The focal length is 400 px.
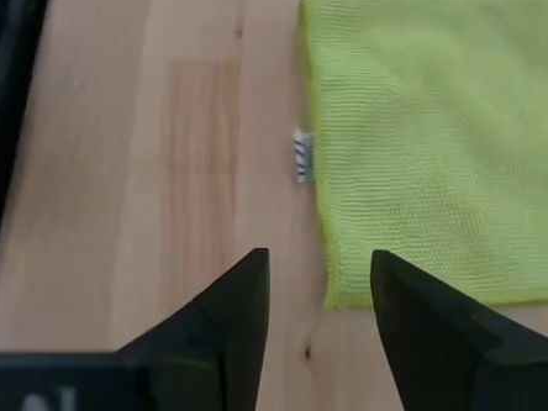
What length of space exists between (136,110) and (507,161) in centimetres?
16.9

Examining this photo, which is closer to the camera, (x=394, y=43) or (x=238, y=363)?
(x=238, y=363)

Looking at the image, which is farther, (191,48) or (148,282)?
(191,48)

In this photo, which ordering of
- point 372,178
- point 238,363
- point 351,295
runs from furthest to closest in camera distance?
point 372,178 > point 351,295 > point 238,363

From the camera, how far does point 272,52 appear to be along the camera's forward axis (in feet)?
0.626

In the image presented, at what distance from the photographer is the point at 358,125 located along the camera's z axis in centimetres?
17.8

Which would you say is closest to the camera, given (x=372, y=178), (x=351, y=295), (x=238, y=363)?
(x=238, y=363)

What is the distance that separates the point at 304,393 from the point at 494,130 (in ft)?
0.467

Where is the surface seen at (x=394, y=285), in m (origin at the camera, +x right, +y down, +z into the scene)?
(0.027, 0.018, 0.088)

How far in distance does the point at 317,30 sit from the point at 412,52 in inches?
1.88

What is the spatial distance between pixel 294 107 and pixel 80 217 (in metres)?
0.103

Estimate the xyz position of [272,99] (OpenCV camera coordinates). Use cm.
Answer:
(-0.1, -4.9, 18.4)

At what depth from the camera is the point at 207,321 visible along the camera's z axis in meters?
0.066

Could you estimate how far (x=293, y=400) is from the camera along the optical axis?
15.0 cm

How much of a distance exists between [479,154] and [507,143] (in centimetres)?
1.5

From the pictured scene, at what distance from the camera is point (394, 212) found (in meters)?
0.170

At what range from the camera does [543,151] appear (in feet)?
0.584

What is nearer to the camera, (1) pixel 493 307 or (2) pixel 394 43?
(1) pixel 493 307

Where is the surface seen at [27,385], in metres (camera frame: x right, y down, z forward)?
(-0.021, 0.016, 0.036)

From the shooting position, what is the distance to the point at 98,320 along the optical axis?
15.8cm

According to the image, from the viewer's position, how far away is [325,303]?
15.7cm

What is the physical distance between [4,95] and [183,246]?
0.344 ft

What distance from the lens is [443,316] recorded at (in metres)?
0.068
